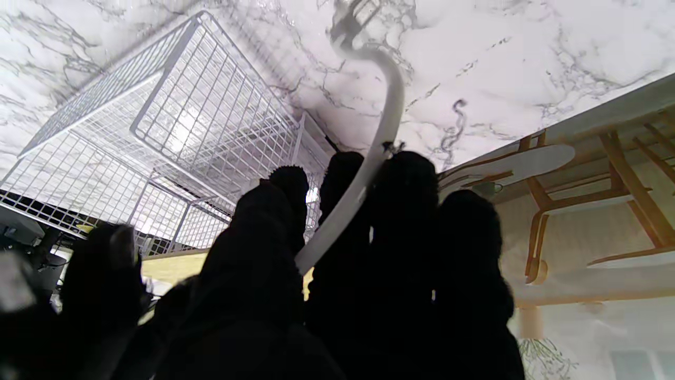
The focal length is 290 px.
Prompt: what is distance of the point at (159,271) to the camera
(in millimeters)
Response: Maybe 440mm.

Prompt: How far is the point at (16,55) away from the point at (66,53)? (in millimeters)
Response: They're about 71mm apart.

Prompt: Say how far the point at (263,48) is from the point at (159,271). (in millimeters)
Response: Straight line: 356mm.

Prompt: Please report the distance between the lens and the point at (16,55). (in millimeters)
Response: The camera is 336mm from the point at (16,55).

